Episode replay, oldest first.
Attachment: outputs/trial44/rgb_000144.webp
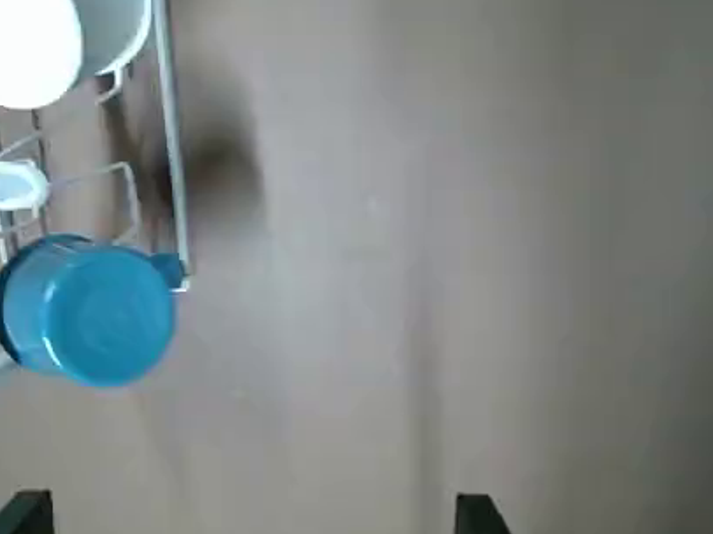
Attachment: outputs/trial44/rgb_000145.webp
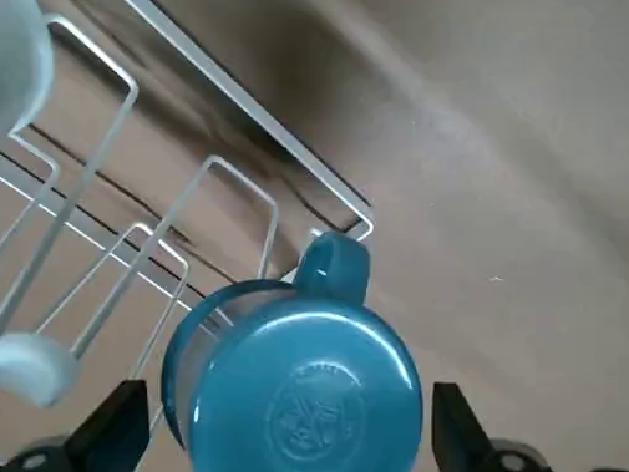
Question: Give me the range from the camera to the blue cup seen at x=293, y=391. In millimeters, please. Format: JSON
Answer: {"answer_mm": 124}

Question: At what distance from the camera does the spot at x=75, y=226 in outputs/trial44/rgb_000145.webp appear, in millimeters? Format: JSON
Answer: {"answer_mm": 290}

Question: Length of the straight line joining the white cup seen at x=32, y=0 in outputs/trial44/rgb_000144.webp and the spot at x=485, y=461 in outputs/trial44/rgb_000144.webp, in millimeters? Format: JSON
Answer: {"answer_mm": 396}

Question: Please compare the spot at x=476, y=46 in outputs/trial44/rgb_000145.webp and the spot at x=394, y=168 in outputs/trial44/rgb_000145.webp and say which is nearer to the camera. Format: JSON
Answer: {"answer": "spot at x=476, y=46 in outputs/trial44/rgb_000145.webp"}

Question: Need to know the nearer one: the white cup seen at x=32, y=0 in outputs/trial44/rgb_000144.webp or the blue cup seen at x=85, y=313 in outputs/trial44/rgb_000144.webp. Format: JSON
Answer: {"answer": "white cup"}

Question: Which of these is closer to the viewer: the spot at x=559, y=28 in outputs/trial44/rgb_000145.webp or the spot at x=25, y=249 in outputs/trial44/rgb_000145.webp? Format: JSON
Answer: {"answer": "spot at x=559, y=28 in outputs/trial44/rgb_000145.webp"}

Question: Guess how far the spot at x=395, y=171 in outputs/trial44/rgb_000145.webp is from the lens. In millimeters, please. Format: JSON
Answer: {"answer_mm": 252}

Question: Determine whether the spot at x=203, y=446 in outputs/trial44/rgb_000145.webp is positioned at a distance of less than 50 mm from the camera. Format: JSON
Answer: {"answer": false}

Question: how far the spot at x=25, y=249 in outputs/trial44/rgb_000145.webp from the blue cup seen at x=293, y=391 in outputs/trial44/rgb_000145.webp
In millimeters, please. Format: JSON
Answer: {"answer_mm": 257}

